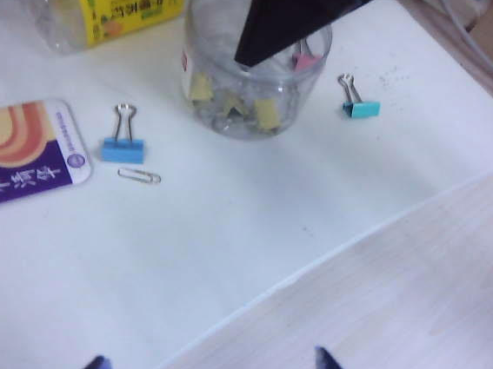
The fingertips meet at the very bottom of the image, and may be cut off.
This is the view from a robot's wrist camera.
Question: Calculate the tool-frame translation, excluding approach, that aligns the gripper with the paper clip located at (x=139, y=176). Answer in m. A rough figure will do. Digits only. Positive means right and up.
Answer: -0.07, -0.03

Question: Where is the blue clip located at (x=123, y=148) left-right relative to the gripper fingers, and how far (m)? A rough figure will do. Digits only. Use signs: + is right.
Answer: -0.08

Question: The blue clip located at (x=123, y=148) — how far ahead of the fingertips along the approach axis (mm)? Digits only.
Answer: 183

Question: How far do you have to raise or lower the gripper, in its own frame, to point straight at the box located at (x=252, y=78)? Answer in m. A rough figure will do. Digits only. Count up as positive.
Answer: 0.03

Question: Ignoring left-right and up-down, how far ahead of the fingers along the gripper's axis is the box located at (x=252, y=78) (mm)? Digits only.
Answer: 194

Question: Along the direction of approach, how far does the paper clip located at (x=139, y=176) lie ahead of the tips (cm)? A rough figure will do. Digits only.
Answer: 17

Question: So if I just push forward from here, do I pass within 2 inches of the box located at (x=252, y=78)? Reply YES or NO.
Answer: YES

